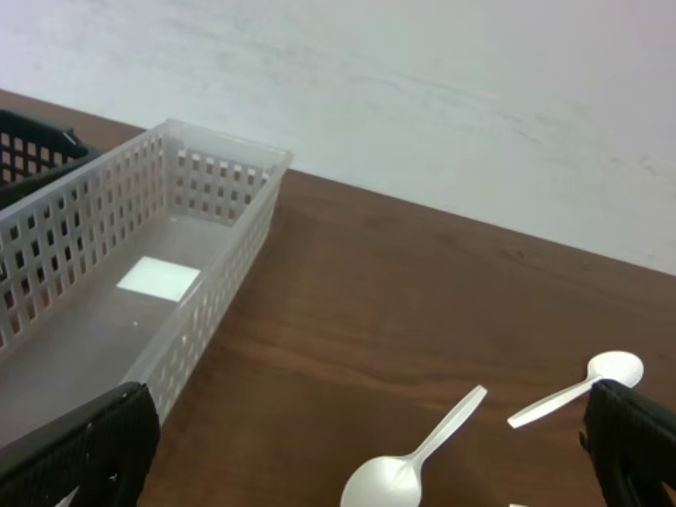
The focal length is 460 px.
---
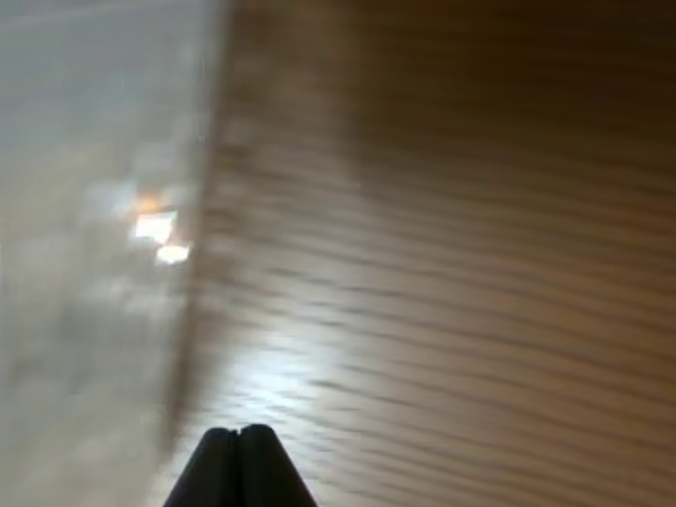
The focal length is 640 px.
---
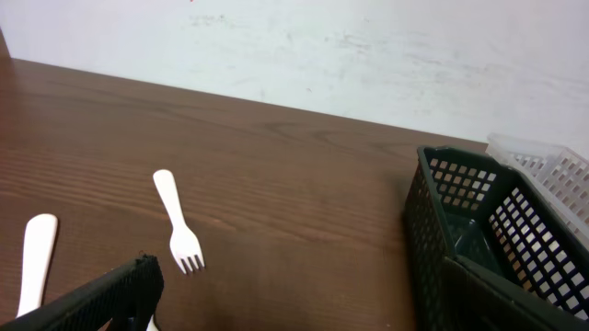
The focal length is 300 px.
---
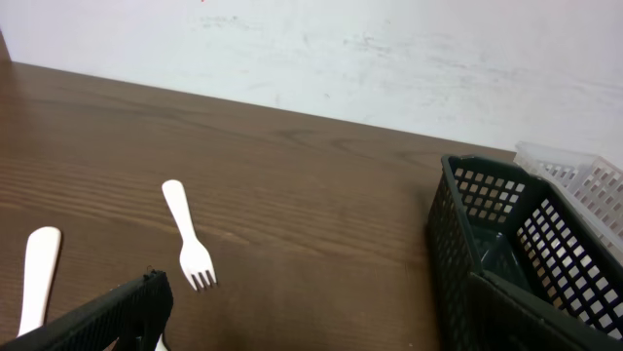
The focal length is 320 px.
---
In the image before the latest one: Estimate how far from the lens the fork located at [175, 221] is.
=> 12.1 inches.
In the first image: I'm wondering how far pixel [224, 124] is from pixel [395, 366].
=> 15.8 inches.
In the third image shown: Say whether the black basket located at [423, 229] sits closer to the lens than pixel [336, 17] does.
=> Yes.
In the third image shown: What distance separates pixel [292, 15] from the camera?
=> 19.8 inches.
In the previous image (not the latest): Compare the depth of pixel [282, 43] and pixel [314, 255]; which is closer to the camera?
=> Pixel [314, 255].
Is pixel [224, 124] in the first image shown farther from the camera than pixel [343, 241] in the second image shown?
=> Yes.
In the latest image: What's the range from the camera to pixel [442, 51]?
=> 20.8 inches.
